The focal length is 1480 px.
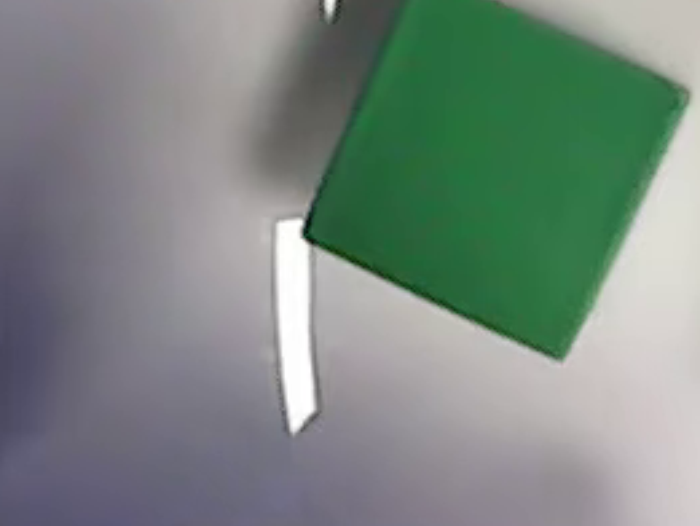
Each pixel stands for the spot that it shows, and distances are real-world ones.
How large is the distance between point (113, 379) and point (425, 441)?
26mm

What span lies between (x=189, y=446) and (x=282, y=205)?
2.1 cm

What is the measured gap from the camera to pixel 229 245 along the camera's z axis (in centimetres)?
11.7

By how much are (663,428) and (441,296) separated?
0.94 inches

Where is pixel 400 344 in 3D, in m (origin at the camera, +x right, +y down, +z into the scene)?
(0.004, 0.006, 0.115)

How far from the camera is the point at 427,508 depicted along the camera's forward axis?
0.115 meters

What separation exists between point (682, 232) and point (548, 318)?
18 millimetres

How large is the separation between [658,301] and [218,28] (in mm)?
41

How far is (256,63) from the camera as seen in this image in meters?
0.116

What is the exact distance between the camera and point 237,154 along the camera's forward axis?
11.6 cm

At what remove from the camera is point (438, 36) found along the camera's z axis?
0.324ft

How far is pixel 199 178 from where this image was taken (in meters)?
0.117

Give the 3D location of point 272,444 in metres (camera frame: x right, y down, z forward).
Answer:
(-0.006, 0.014, 0.117)

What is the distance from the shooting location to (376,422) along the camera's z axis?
0.115 m

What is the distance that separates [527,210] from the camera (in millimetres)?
98

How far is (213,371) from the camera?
11.7cm

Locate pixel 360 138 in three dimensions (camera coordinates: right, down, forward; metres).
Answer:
(0.001, -0.008, 0.100)
